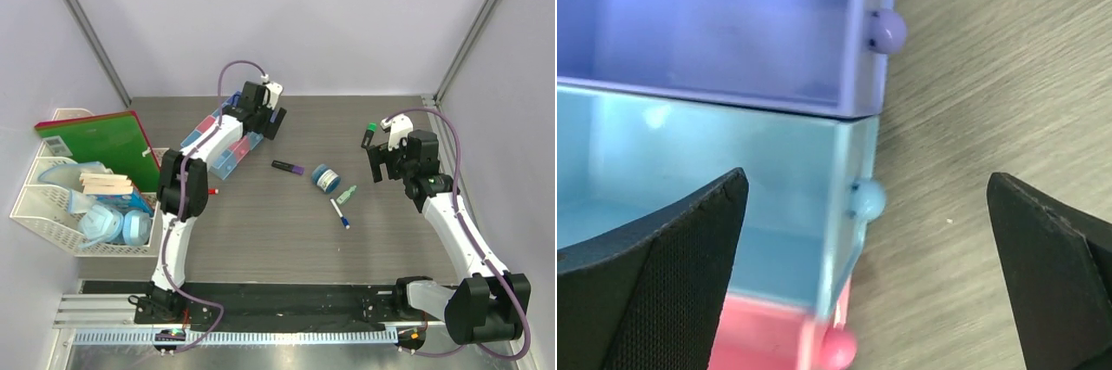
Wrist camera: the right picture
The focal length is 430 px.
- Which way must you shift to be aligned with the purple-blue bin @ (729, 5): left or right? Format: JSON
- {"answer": "left"}
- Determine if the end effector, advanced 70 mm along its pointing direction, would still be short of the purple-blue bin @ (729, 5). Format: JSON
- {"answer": true}
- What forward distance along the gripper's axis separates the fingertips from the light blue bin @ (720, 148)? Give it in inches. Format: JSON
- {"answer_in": 2.6}
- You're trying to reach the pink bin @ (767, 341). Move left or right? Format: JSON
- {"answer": "left"}
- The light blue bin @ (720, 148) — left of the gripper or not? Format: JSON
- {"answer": true}
